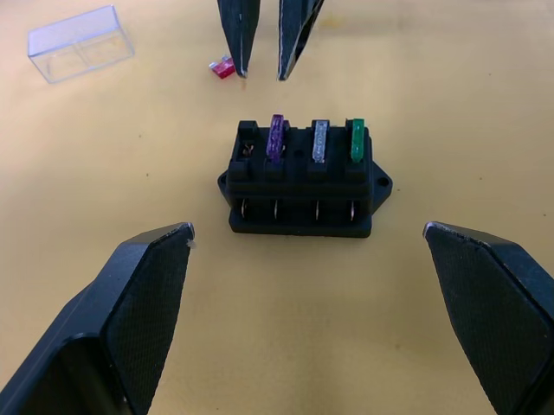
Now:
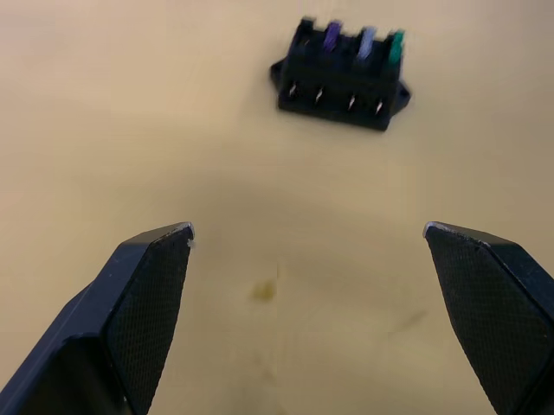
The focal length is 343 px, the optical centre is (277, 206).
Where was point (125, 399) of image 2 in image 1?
on the gripper
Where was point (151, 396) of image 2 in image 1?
on the gripper
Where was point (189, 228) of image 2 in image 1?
on the gripper
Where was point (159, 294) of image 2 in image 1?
on the gripper
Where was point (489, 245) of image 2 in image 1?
on the gripper
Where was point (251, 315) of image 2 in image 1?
out of view
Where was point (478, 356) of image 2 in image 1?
on the gripper
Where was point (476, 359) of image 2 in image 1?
on the gripper
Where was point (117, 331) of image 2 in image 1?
on the gripper
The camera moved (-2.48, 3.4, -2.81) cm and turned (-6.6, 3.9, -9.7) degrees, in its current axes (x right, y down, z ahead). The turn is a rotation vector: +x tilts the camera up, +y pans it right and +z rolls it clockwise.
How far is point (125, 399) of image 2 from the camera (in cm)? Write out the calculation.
In image 1: it moves with the camera, so can't triangulate
Estimated depth ≈ 6.4 cm
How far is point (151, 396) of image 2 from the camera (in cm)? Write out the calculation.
In image 1: it moves with the camera, so can't triangulate
Estimated depth ≈ 7.2 cm
